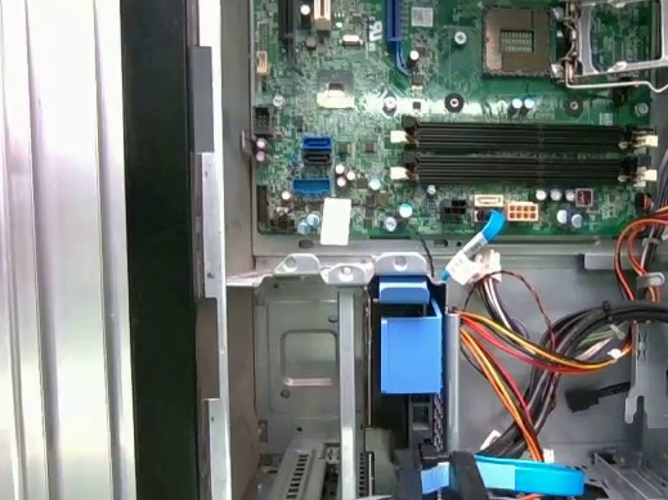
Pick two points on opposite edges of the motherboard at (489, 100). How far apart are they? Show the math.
Actual span: about 24.3 cm
Edges: (254, 100), (649, 100)
Apparent span = 649 - 254 = 395 px
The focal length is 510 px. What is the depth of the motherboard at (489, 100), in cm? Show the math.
Depth = focal length * actual span / apparent span = 510 * 24.3 / 395 = 31.4 cm
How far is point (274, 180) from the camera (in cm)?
30.3
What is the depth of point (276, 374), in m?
0.32
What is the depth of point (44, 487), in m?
0.32
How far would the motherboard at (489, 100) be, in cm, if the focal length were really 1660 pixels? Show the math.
Depth = focal length * actual span / apparent span = 1660 * 24.3 / 395 = 102.1 cm
